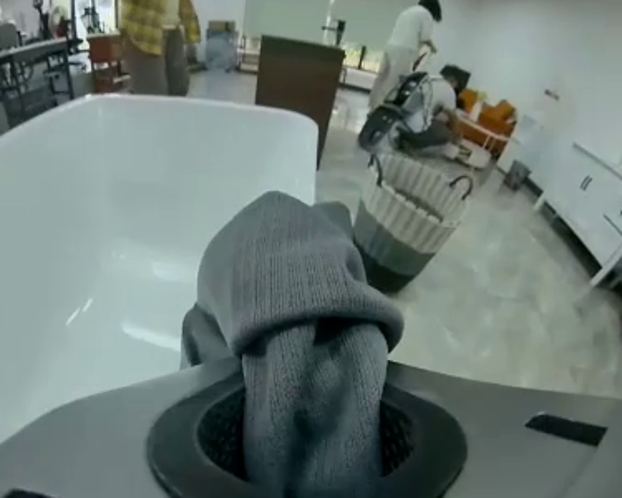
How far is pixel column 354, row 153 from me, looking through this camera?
~197.7 centimeters
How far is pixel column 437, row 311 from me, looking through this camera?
~97.6 centimeters
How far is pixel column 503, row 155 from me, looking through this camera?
~269.1 centimeters
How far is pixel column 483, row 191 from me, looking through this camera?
~203.6 centimeters
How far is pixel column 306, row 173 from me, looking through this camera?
~36.8 centimeters
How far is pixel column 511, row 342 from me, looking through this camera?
~91.8 centimeters
